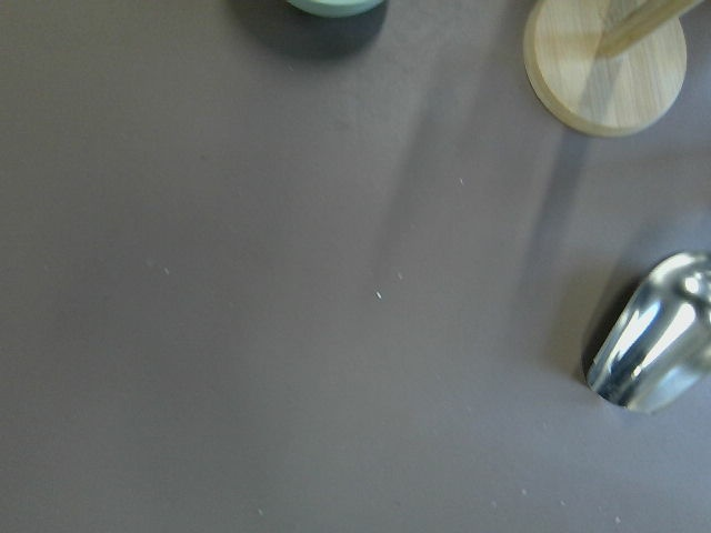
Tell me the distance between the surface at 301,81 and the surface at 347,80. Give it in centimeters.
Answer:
around 3.7 centimeters
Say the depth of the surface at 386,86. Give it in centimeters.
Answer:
around 42.8 centimeters
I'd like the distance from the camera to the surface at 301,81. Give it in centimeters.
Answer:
around 41.9 centimeters
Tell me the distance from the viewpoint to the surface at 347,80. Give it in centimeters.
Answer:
around 42.4 centimeters
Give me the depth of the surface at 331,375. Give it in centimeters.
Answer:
around 40.7 centimeters
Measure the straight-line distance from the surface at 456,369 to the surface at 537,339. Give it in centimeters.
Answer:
around 7.4 centimeters
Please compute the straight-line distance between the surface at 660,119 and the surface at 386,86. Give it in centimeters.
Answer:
around 25.0 centimeters
